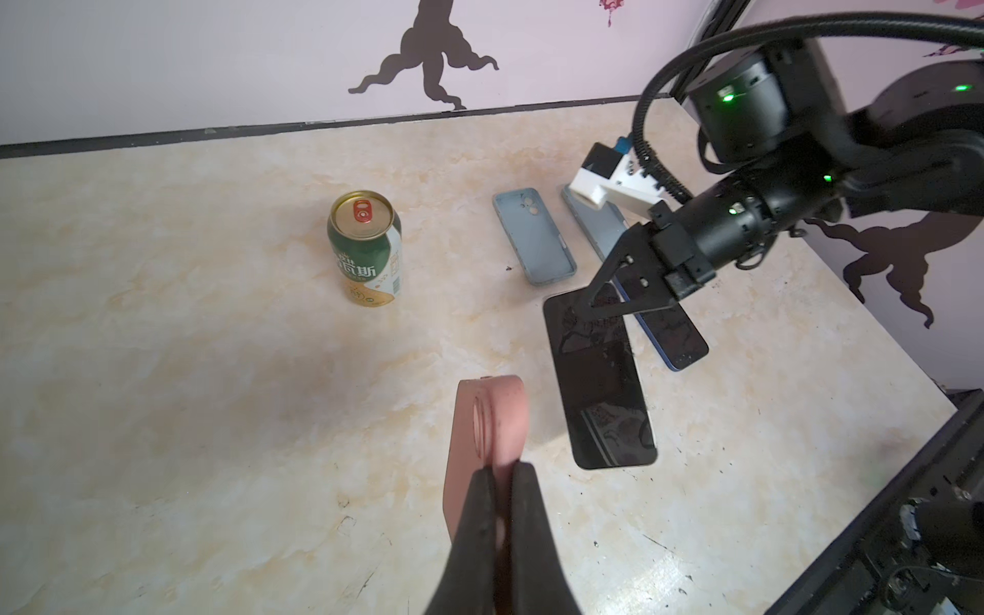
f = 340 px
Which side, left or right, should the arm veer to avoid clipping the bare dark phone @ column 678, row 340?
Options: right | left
left
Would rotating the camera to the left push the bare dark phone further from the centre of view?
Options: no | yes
yes
